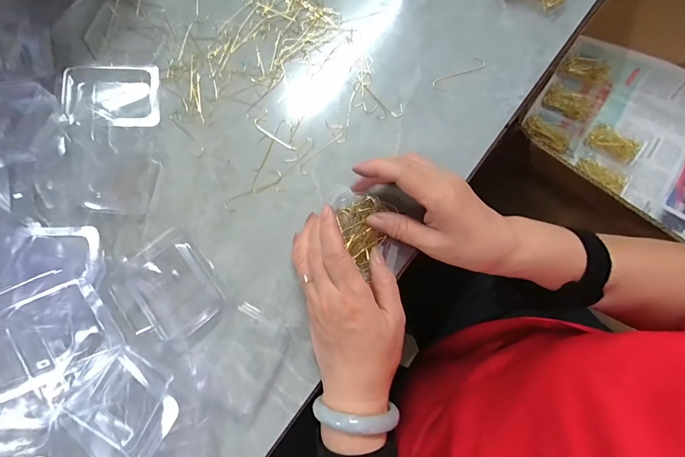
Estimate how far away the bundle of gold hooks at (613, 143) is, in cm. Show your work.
Edges: (589, 132), (636, 156)
Real size ≈ 8.5 cm
Size in pixels = √((636 − 589)² + (156 − 132)²) = 53 px
Focal length ≈ 360 px
Distance from the camera = focal length × real size / size in pixels = 360 × 8.5 / 53 = 57.7 cm
